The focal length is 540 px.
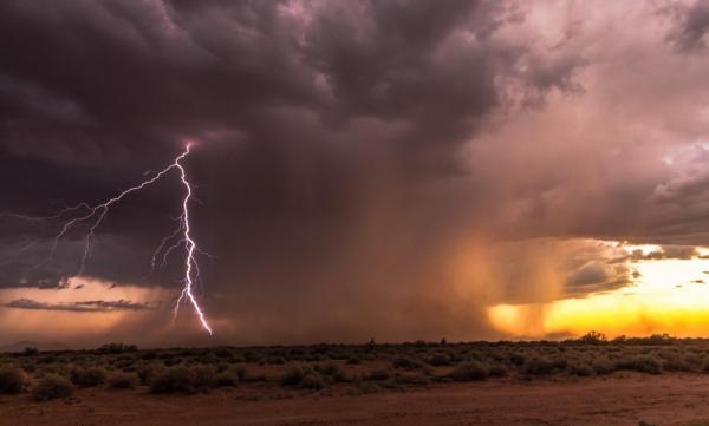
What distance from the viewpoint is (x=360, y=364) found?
42312 millimetres

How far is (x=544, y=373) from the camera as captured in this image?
33.4m

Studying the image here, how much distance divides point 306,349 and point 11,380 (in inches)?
1915

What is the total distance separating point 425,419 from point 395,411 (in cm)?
190

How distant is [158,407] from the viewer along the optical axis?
21.7 m

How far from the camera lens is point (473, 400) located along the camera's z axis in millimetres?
22781

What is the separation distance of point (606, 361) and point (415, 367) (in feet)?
41.6

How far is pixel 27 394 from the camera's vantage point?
24.3m

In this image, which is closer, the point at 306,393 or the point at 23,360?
the point at 306,393

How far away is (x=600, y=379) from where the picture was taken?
103ft

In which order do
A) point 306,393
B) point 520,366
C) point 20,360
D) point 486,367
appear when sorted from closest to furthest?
point 306,393, point 486,367, point 520,366, point 20,360

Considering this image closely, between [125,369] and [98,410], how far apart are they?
57.8 ft

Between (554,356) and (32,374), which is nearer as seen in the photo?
(32,374)

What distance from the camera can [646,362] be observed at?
36156 millimetres

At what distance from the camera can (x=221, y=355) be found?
173ft

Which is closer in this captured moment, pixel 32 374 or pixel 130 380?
pixel 130 380

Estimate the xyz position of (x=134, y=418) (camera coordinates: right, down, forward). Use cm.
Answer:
(-806, 752, 1966)

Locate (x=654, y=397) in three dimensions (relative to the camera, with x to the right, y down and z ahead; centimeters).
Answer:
(1352, 832, 2427)

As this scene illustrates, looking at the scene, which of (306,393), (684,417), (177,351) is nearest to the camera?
(684,417)

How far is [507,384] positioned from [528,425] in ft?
39.8

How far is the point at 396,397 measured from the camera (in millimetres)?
23828

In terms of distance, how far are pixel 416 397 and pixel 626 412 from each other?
838 centimetres

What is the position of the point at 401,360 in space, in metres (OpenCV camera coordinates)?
(3.39, 10.73, 39.06)
